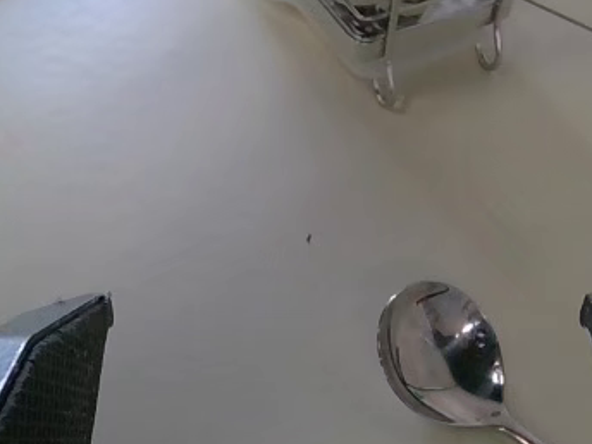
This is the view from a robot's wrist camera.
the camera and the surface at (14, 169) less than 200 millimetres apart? Nope.
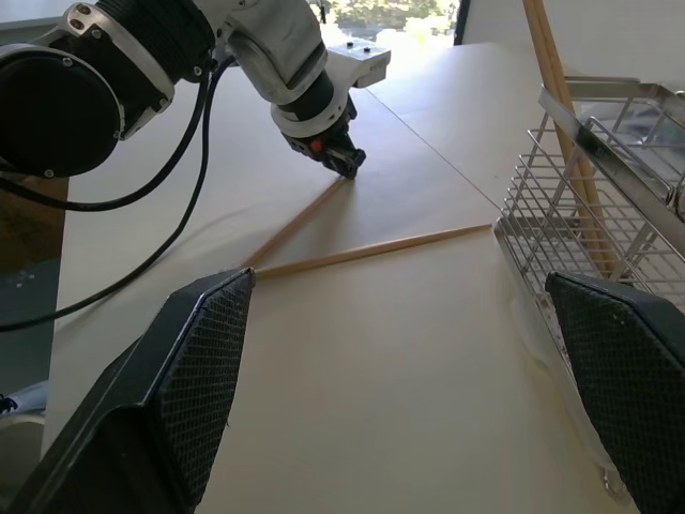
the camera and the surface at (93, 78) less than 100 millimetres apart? Nope.
